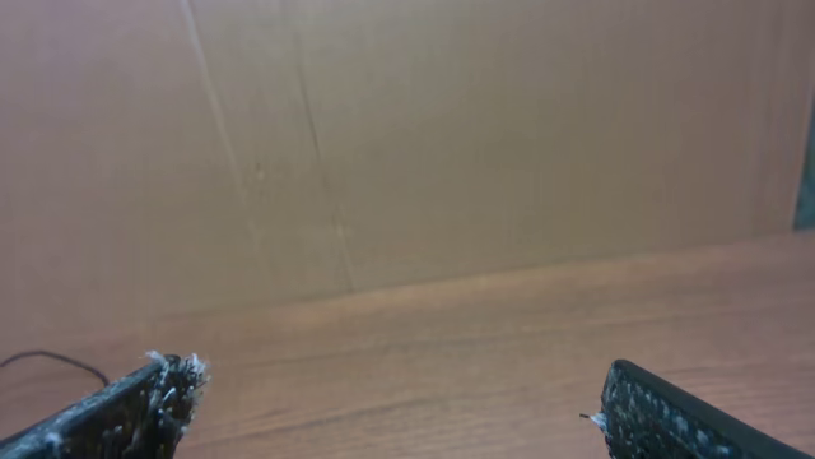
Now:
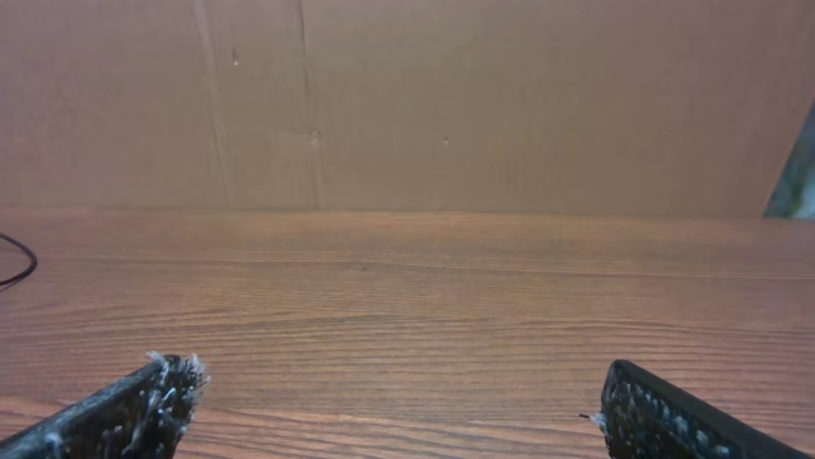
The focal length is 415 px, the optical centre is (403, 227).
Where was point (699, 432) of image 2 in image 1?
on the gripper
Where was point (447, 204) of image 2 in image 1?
[472, 268]
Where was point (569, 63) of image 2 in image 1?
[562, 122]
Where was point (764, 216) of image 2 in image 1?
[794, 228]
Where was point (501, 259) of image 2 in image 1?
[532, 319]
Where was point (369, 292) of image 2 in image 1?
[412, 374]
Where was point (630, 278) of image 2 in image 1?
[664, 321]
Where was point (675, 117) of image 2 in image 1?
[676, 153]
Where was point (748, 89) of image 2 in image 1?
[741, 116]
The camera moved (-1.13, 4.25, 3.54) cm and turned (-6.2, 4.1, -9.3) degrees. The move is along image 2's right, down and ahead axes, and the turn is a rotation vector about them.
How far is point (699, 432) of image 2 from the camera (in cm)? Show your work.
Match in image 1: it moves with the camera, so can't triangulate
Depth ≈ 6.8 cm
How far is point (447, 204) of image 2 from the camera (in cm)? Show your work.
Match in image 1: (472, 268)
Lens distortion: small
Corrected for the turn = (472, 268) rotated by (6.2, -4.1, 9.3) degrees = (438, 231)
Disparity in y = 231 - 204 = 27 px
Pixels from centre = 231 - 227 = 4 px
Depth = (focal length · move down - pixels from centre · move ahead) / disparity = (415 · 4.25 - 4 · 3.54) / 27 = (1763.75 - 14.16) / 27 = 1749.59 / 27 = 64.8 cm
